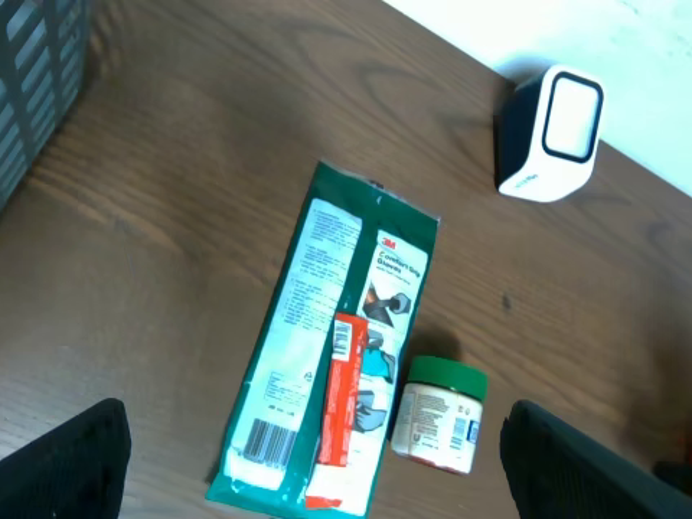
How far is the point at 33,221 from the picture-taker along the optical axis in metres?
0.333

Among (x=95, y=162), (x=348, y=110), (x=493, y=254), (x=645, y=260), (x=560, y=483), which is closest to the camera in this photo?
(x=560, y=483)

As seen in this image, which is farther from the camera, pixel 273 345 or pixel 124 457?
pixel 273 345

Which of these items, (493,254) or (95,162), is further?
(493,254)

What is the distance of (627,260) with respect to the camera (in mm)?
606

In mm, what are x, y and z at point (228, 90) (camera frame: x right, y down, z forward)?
(-108, -155, 421)

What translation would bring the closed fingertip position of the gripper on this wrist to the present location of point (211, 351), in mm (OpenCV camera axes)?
(-101, 40, 276)

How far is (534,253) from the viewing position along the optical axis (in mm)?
541

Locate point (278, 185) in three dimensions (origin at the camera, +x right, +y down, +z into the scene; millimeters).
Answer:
(-62, -68, 424)

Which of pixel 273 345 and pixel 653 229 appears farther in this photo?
pixel 653 229

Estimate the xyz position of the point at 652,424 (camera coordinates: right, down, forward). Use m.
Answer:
(0.356, 0.193, 0.568)

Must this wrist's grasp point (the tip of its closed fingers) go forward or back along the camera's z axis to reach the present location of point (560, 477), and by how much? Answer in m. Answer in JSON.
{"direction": "back", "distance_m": 0.017}

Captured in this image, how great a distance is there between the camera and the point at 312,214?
1.392 feet

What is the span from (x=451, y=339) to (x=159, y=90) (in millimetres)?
358

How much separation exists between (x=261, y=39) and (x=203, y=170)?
150 mm

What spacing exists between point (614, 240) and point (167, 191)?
53.1 centimetres

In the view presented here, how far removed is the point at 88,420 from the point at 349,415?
331mm

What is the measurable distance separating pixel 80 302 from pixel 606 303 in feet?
1.837

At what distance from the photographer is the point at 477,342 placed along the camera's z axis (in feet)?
1.591

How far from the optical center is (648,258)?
0.623 metres

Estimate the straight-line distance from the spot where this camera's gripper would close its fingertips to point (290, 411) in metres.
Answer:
0.296

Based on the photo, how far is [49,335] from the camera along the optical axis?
0.324m

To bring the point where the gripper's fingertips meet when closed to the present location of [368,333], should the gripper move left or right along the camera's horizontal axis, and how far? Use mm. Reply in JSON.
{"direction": "right", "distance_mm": 27}

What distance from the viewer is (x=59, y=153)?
349 millimetres

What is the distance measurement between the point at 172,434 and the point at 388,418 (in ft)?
0.596

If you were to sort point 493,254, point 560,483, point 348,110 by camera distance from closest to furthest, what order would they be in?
point 560,483 → point 348,110 → point 493,254

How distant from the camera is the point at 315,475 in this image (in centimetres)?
37.0
